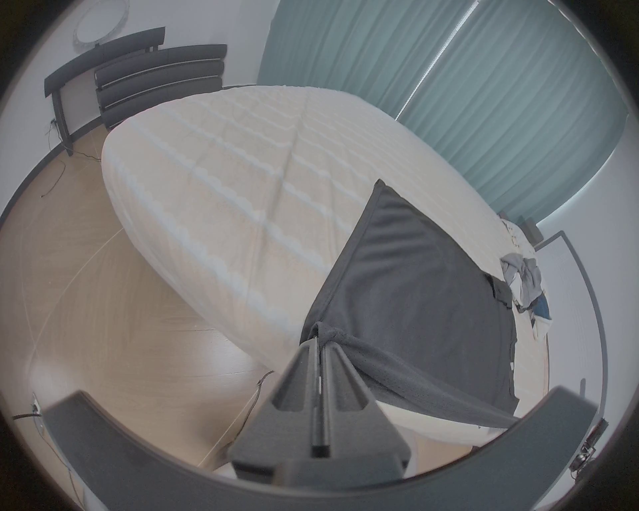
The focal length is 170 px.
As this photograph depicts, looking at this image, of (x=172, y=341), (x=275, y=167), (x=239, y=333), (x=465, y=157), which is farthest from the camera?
(x=465, y=157)

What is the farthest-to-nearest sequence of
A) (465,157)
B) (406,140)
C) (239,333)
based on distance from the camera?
1. (465,157)
2. (406,140)
3. (239,333)

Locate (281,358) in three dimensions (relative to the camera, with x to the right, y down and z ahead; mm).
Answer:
(-40, 111, 167)

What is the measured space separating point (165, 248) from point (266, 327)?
0.151 m

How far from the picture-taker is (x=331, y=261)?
20.6 centimetres

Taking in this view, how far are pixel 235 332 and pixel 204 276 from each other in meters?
0.070

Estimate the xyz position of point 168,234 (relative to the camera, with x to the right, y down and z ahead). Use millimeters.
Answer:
(-172, -24, 158)

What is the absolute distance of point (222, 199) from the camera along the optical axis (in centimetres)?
18.9

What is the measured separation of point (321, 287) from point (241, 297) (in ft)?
0.272

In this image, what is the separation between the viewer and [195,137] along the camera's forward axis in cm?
22.0

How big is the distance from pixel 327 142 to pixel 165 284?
0.649 m

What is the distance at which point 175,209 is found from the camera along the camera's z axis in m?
0.164

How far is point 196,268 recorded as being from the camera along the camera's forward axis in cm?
16.0

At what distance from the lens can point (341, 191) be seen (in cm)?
27.9

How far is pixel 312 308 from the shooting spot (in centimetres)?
17.1

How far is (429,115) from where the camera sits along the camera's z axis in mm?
1034

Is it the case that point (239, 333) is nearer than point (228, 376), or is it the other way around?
point (239, 333)

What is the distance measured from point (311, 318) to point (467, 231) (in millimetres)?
570

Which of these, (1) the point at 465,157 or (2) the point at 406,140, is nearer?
(2) the point at 406,140

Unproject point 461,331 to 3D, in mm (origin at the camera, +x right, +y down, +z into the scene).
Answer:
(245, 131, 228)

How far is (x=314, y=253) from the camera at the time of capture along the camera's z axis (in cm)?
20.3

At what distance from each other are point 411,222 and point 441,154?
1.519m

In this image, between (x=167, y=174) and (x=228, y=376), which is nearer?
(x=167, y=174)
